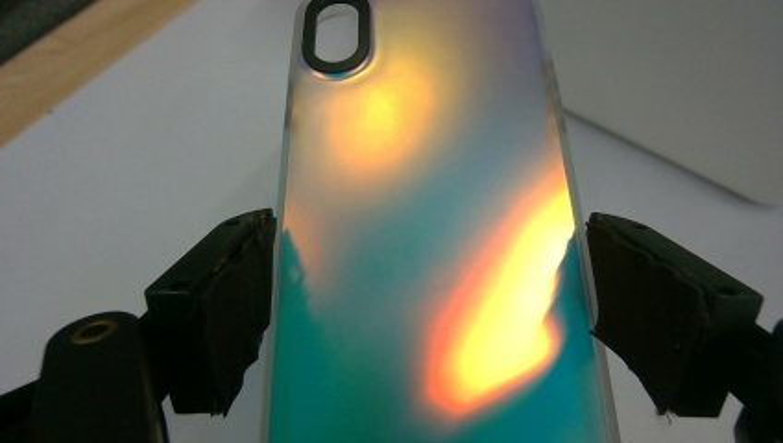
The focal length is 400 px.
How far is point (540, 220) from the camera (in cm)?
8.5
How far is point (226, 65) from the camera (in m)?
0.242
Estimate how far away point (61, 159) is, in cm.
21.9
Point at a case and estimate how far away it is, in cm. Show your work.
Pixel: (425, 229)
Edges: (279, 221), (582, 221)
Span in pixels = 582 - 279 = 303 px
Actual span ≈ 6.5 cm
Distance from the camera = focal length · actual span / span in pixels = 400 · 6.5 / 303 = 8.6 cm
